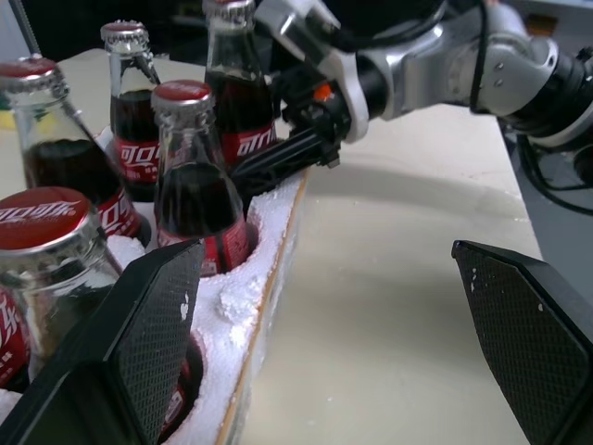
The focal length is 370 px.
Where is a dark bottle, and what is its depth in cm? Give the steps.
Position in the image: (62, 157)
Edge pixels: (26, 181), (94, 142)
Apparent span = sqrt((94 - 26)^2 + (181 - 142)^2) = 78 px
Physical span: about 4.1 cm
Depth = focal length * physical span / apparent span = 370 * 4.1 / 78 = 19.4 cm
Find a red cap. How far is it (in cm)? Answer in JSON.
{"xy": [40, 215], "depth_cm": 10.1}
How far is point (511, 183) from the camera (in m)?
0.458
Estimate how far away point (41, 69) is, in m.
0.172
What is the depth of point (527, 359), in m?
0.070
